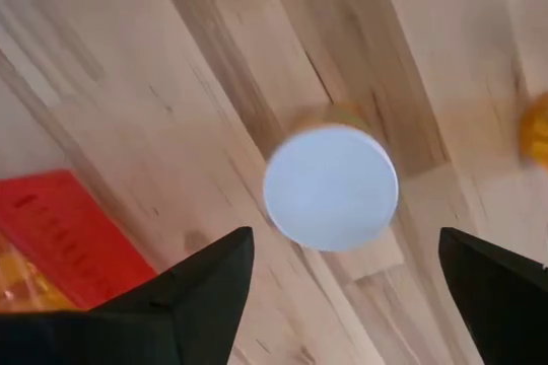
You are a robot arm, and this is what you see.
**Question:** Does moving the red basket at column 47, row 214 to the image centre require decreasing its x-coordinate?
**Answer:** no

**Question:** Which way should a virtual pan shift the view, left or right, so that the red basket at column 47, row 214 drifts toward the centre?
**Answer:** left

